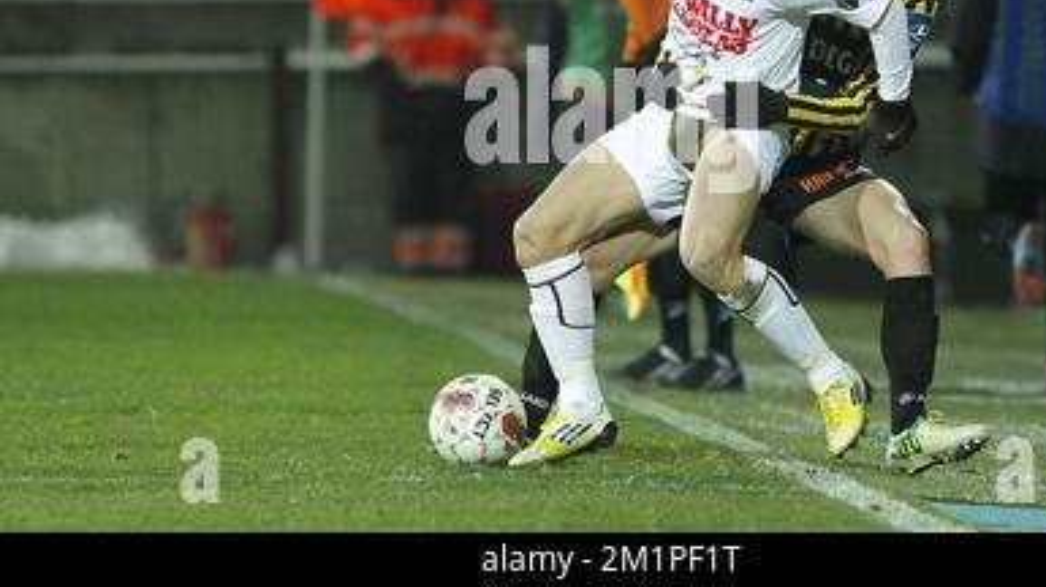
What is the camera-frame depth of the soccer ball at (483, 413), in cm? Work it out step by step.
Edges: (427, 419), (527, 419)
Real size parallel to the image plane ≈ 25.6 cm
Apparent size = 527 − 427 = 100 px
Focal length ≈ 5910 px
Depth = focal length × real size ÷ apparent size = 5910 × 25.6 ÷ 100 = 1513.0 cm
